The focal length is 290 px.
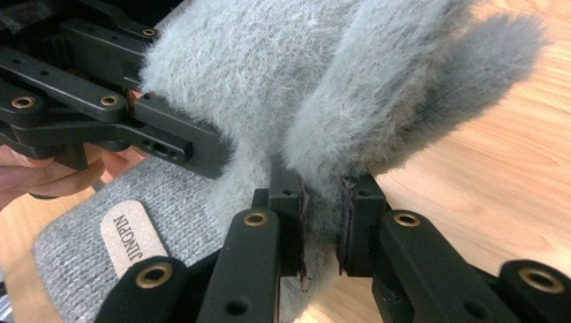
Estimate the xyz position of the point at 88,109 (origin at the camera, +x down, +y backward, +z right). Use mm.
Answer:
(-16, -92, -63)

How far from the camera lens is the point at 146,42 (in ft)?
0.445

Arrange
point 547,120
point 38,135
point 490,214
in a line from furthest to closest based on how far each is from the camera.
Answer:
1. point 547,120
2. point 490,214
3. point 38,135

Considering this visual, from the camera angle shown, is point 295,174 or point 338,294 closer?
point 295,174

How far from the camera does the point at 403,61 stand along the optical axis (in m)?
0.071

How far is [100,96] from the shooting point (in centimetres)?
9.6

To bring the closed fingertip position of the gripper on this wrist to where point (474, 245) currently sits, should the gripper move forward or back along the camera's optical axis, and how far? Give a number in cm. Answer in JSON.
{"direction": "forward", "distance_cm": 9.6}

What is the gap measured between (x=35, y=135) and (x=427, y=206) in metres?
0.243

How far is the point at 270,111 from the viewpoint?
9.6 cm

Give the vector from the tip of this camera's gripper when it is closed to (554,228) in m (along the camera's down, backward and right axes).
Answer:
(0.039, -0.087, 0.176)

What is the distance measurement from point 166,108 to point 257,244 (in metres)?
0.066

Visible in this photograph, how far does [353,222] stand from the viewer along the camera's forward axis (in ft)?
0.245

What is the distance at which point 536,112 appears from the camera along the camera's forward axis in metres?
0.244

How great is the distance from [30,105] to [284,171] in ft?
0.257

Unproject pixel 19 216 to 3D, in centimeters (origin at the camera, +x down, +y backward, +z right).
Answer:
(7.3, -38.4, -35.1)

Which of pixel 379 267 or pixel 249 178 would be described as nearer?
pixel 379 267

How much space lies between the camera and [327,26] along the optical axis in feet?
0.264

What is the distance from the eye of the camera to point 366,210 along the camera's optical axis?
0.240 feet

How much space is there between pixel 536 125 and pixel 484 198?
80 millimetres

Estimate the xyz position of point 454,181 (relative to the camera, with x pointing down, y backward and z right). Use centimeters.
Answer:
(1.6, -23.6, 13.8)

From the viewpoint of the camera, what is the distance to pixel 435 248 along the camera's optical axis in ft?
0.191

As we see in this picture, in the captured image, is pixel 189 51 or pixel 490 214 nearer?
pixel 189 51

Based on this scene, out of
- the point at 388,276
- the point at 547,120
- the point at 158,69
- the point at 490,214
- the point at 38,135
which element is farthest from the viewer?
the point at 547,120

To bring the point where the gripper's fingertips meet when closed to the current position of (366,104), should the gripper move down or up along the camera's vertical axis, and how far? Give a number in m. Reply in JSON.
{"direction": "up", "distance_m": 0.021}

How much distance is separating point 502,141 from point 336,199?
22.9 centimetres

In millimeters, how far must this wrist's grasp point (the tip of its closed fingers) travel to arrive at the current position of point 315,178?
30
